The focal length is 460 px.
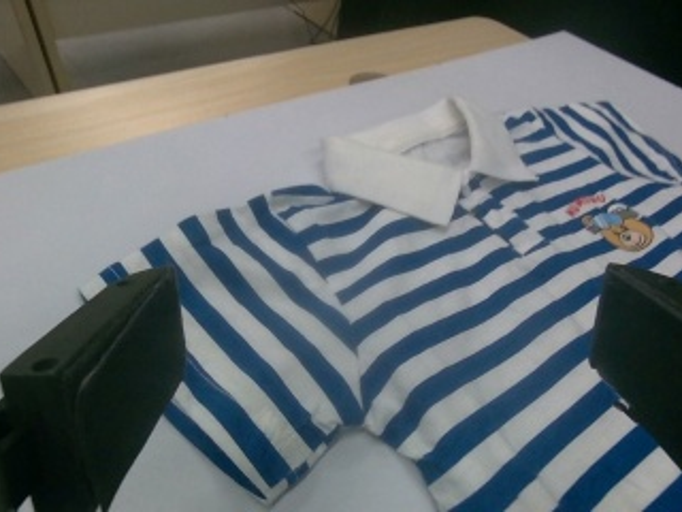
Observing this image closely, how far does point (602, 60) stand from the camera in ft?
1.43

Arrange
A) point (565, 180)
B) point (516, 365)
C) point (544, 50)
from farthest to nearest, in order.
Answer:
point (544, 50), point (565, 180), point (516, 365)

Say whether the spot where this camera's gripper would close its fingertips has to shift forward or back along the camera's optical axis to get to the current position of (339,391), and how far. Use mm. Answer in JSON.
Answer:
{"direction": "forward", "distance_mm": 62}

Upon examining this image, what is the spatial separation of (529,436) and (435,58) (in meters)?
0.37

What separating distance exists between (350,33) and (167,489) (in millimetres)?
1322

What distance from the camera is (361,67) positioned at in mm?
411

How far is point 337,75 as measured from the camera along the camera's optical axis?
393 mm

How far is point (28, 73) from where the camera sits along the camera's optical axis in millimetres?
1173

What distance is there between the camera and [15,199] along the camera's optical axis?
22.0 centimetres

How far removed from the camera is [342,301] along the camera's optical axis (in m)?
0.20

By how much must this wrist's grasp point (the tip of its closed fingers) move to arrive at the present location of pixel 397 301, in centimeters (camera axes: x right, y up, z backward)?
(1.6, -1.3, -9.4)

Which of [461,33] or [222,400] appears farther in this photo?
[461,33]

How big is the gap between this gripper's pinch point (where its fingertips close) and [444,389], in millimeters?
87

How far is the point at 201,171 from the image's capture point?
0.826 ft

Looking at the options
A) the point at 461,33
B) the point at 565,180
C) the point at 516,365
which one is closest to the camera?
the point at 516,365

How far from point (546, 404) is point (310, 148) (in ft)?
0.61

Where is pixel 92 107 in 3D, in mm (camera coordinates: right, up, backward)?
(-170, 102, -315)

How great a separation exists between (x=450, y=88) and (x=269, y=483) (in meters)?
0.31

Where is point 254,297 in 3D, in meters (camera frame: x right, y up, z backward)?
(-0.037, -0.018, -0.201)

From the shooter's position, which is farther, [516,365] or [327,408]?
[516,365]

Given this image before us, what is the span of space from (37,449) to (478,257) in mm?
208

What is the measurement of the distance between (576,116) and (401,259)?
0.738ft

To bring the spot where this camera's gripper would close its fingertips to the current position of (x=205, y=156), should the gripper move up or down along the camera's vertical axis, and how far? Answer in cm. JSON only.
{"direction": "up", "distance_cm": 6.3}

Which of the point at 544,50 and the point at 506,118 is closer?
the point at 506,118

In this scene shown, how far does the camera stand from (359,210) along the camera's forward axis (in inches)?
9.56

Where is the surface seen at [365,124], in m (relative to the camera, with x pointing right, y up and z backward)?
(0.016, 0.087, -0.306)

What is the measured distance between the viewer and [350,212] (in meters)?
0.24
